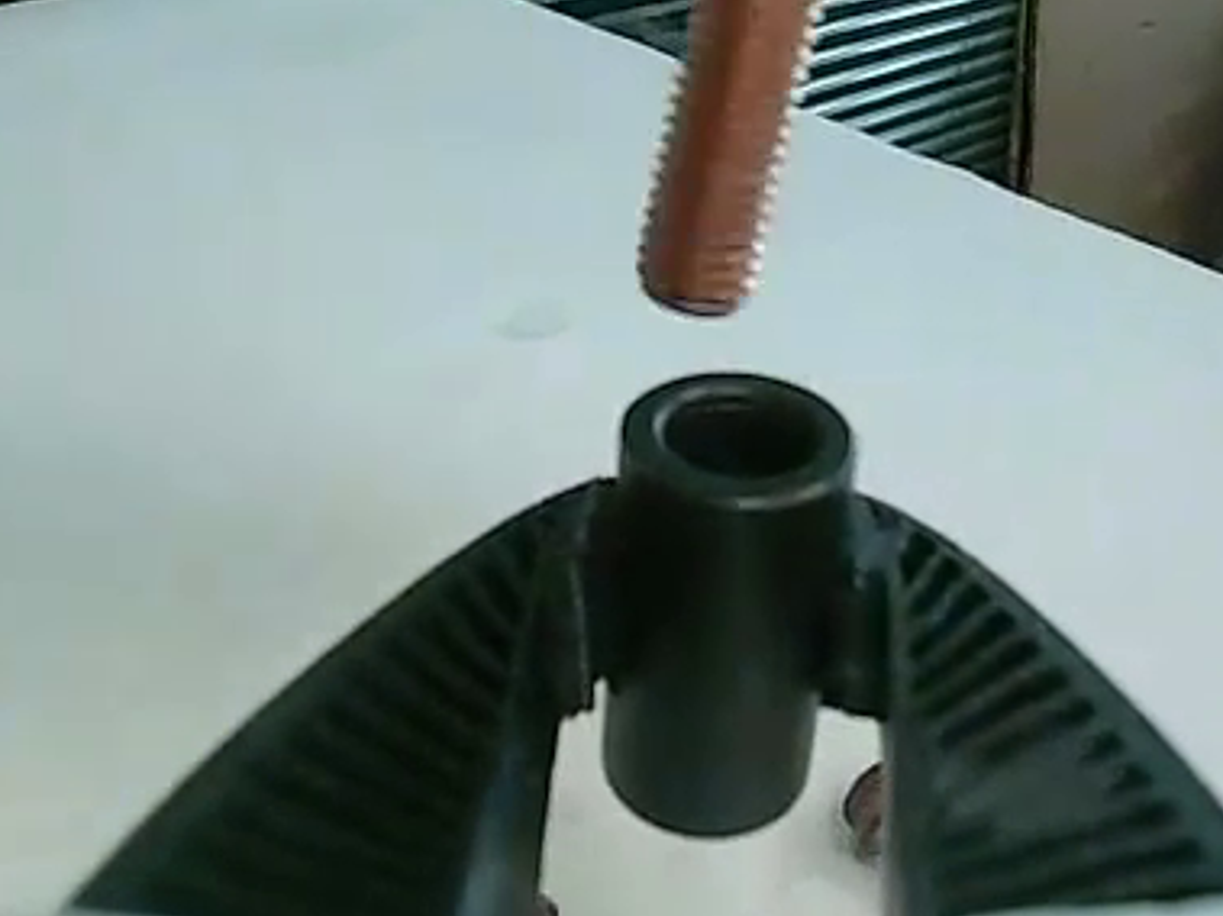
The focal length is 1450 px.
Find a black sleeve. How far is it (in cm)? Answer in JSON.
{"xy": [734, 491], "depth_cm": 11.5}
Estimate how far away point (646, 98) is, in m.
0.614
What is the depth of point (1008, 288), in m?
0.471
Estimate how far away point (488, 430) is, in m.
0.378
